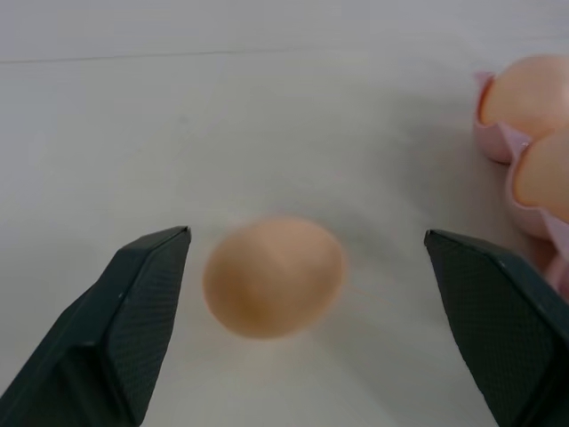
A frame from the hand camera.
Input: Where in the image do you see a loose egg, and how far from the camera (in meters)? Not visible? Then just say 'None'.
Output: <273, 275>, 0.112 m
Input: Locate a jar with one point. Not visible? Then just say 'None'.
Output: None
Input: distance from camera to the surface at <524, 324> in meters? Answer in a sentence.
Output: From the lens, the surface at <524, 324> is about 0.062 m away.
